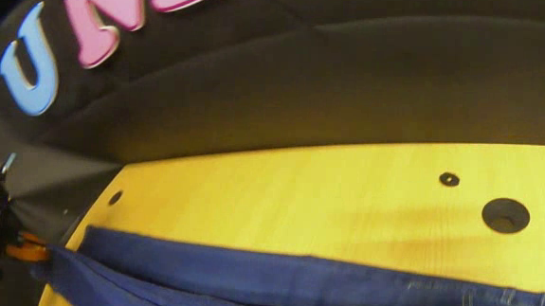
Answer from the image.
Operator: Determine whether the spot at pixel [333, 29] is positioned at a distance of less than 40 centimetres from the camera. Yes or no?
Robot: Yes.
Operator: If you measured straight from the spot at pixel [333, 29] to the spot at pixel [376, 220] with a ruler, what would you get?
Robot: 218 millimetres.
